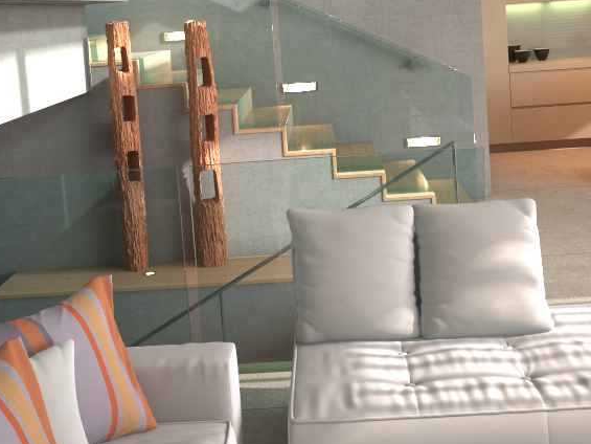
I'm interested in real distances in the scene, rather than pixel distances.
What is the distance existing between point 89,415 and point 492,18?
753cm

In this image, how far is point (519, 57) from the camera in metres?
9.67

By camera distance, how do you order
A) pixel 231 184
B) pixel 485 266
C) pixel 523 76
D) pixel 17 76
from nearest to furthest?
pixel 485 266 < pixel 231 184 < pixel 17 76 < pixel 523 76

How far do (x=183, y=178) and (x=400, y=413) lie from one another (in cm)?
359

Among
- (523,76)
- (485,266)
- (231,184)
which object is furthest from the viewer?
(523,76)

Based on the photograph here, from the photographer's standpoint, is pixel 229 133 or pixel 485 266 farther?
pixel 229 133

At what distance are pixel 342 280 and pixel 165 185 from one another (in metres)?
1.09

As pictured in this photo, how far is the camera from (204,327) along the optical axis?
4345mm

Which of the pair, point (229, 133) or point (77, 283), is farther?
point (229, 133)

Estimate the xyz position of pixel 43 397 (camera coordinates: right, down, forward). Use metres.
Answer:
(-0.67, 0.46, 2.53)

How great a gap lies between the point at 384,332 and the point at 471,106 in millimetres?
3021

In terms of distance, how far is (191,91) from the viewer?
5.95 metres

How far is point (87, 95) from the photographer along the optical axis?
6.15 metres

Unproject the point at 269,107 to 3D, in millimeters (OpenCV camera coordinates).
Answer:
(-177, -773, 6227)

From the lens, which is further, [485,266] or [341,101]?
[341,101]

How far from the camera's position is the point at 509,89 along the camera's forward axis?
9485mm

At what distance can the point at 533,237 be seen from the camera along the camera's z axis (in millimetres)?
3530

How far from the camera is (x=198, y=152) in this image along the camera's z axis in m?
6.02

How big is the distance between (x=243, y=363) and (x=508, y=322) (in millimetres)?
1385

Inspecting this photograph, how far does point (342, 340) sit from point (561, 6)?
740cm

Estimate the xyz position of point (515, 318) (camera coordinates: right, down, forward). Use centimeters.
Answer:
(81, 35, 349)

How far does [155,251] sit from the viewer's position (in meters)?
4.27

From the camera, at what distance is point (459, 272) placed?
350 centimetres
